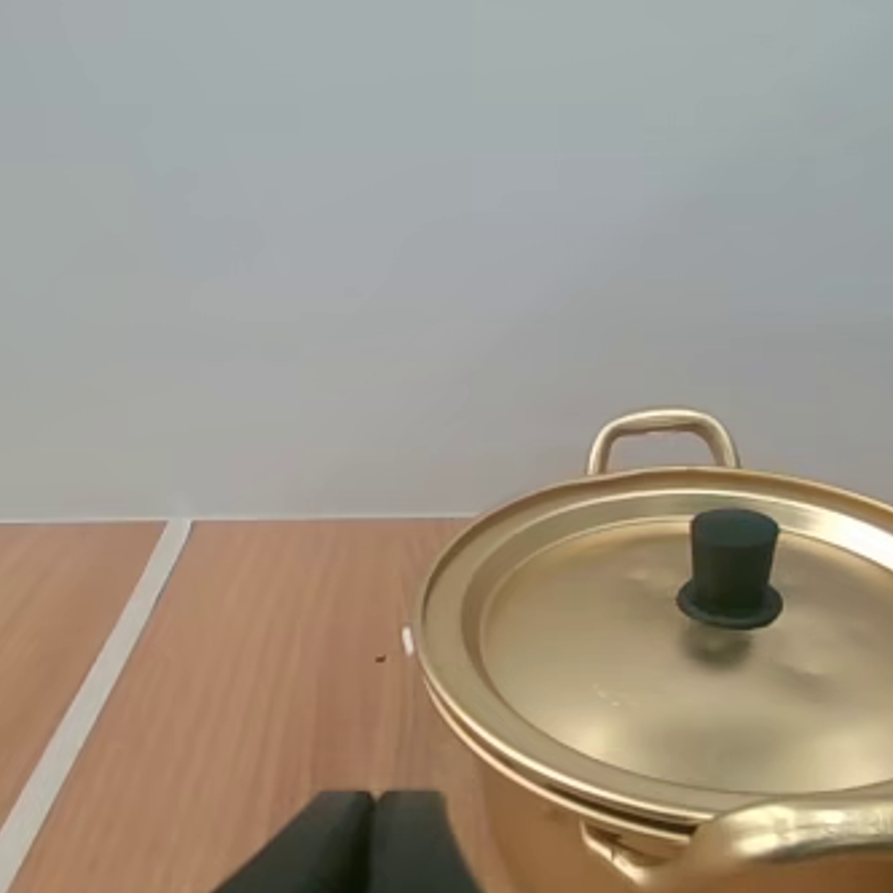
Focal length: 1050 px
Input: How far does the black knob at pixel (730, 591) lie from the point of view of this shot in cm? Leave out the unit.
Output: 27.4
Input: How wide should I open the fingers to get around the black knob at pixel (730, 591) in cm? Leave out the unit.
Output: 2.1
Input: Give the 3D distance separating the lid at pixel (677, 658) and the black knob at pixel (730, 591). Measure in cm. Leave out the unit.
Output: 2.5
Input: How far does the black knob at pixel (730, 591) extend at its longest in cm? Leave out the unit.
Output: 3.1
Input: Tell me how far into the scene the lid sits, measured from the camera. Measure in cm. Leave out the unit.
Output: 26.4
